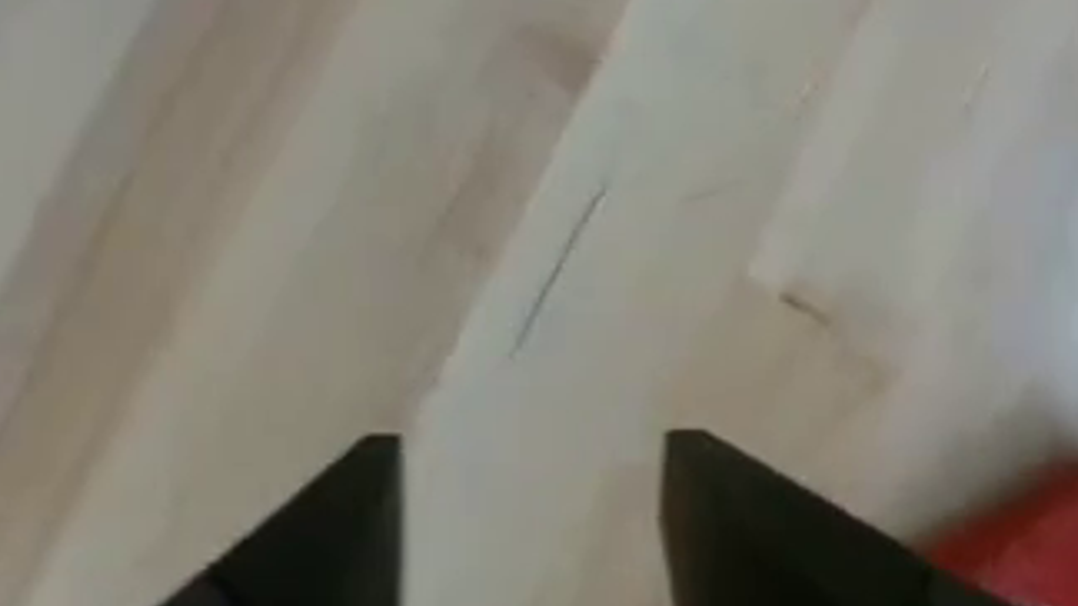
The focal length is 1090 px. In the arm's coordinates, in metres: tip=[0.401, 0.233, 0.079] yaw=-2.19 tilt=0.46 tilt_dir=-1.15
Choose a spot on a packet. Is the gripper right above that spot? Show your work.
Packet: pixel (1056, 551)
Where the gripper would land: (394, 427)
Offset right in the image ≈ 0.133 m
Offset up in the image ≈ -0.026 m
Image right, in the arm's axes = (cos(yaw), sin(yaw)) = (cos(-2.19), sin(-2.19)) = (-0.580, -0.814)
Image up, in the arm's axes = (-sin(yaw), cos(yaw)) = (0.814, -0.580)
Move = offset right * image right + offset up * image up = 0.133 * (-0.580, -0.814) + (-0.026) * (0.814, -0.580) = (-0.098, -0.093) m
Target = tip + move = (0.401, 0.233) + (-0.098, -0.093) = (0.303, 0.140) m
Distance to move = sqrt((-0.098)^2 + (-0.093)^2) = 0.135 m
Lined up (within 0.02 m)? 0.135 >= 0.02, so no
